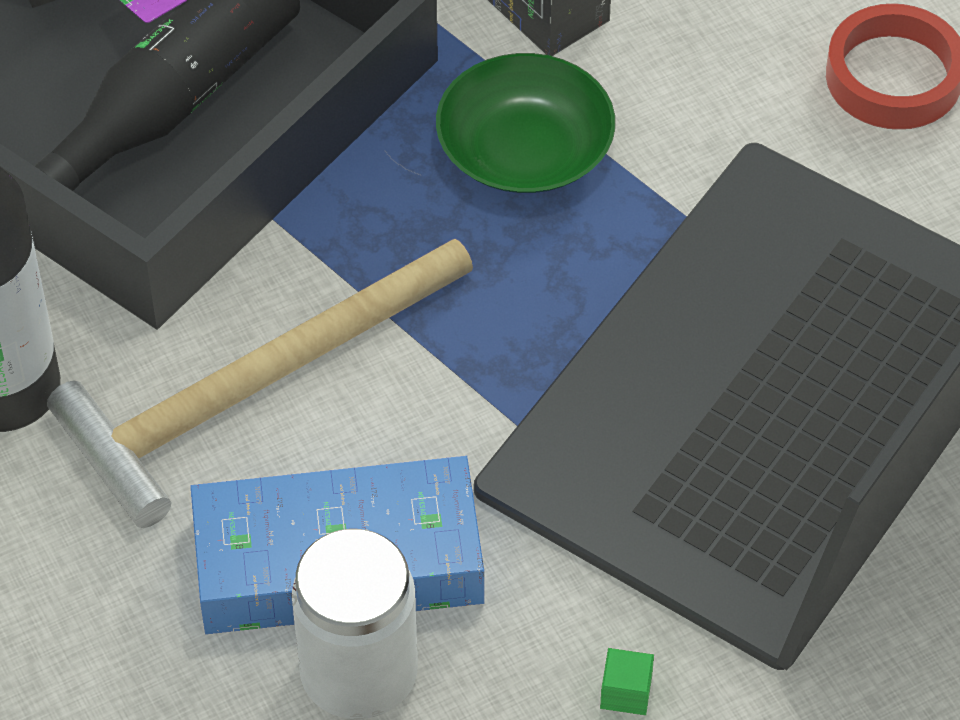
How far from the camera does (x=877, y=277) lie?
6.536 feet

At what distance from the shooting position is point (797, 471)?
1902 millimetres

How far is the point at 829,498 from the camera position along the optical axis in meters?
1.89

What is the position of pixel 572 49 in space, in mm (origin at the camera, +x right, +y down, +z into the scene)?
(66, -222, 2125)

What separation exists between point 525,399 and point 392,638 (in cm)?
25.9

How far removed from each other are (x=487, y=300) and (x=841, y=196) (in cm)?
25.5

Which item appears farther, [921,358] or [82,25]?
[82,25]

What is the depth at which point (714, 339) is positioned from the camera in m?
1.96

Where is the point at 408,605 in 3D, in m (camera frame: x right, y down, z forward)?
(-0.042, 0.144, 1.748)

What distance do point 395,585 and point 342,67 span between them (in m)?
0.43

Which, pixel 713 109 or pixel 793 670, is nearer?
pixel 793 670

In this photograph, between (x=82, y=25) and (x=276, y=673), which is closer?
(x=276, y=673)

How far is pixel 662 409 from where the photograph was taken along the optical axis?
6.335 ft

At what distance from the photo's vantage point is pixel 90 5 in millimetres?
2144

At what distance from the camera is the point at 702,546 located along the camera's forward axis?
1870 mm

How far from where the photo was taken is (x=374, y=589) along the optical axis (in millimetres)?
1734

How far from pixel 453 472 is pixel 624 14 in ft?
1.44
